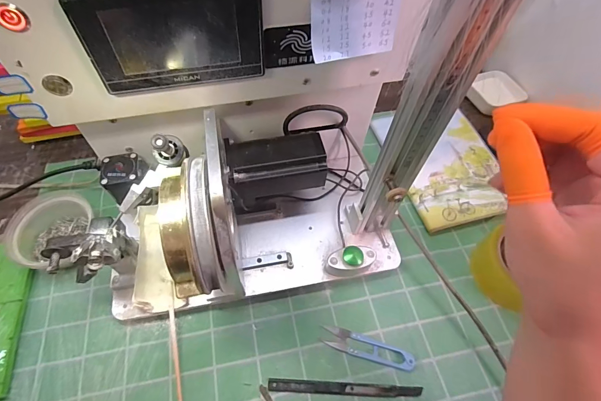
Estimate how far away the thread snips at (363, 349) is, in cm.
38.1
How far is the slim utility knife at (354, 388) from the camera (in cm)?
36.1
